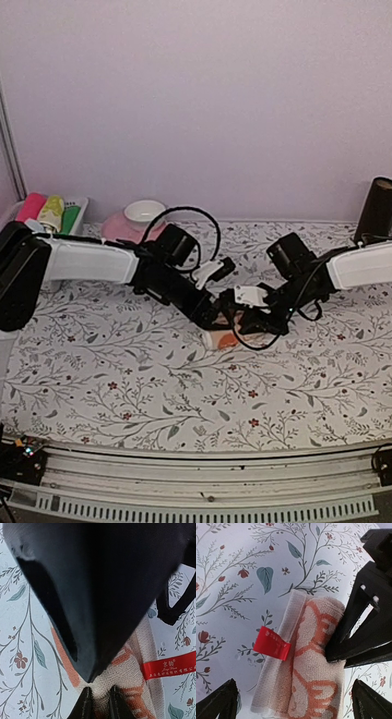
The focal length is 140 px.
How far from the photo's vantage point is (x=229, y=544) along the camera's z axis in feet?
0.453

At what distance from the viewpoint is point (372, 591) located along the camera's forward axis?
79 millimetres

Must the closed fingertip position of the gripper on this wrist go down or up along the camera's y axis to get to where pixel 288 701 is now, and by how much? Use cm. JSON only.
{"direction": "down", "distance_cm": 2.1}

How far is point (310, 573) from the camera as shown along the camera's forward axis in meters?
0.171

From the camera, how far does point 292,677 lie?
10.9cm

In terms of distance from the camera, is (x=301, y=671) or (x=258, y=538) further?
(x=258, y=538)

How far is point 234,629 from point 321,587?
114 mm

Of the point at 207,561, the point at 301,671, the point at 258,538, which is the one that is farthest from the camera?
the point at 258,538

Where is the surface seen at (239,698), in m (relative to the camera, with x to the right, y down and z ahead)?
(-0.051, 0.073, 0.110)

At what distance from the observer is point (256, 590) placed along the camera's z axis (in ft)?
0.457

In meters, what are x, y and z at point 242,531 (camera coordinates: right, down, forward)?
(-0.068, -0.117, 0.148)

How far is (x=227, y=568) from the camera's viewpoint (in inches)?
5.21

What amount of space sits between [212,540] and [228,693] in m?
0.166

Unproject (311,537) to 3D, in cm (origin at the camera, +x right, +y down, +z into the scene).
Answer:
(2.8, -13.0, 19.0)

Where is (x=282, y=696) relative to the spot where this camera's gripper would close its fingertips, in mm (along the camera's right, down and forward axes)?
(-11, 15, 15)

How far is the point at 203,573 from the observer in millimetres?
121

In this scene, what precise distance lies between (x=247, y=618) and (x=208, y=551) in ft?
0.312

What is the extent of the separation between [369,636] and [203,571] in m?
0.162

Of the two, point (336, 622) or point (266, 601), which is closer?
point (336, 622)

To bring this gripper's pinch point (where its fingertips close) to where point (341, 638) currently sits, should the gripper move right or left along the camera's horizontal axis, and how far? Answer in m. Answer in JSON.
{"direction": "right", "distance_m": 0.037}

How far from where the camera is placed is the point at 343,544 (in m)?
0.218

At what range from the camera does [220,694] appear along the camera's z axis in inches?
2.75

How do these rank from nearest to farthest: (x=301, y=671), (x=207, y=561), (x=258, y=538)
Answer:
1. (x=301, y=671)
2. (x=207, y=561)
3. (x=258, y=538)

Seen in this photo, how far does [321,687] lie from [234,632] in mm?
89

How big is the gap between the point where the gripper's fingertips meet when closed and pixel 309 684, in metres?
0.011

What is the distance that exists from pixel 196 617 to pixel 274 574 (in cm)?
9.6

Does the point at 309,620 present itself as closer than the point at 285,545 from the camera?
Yes
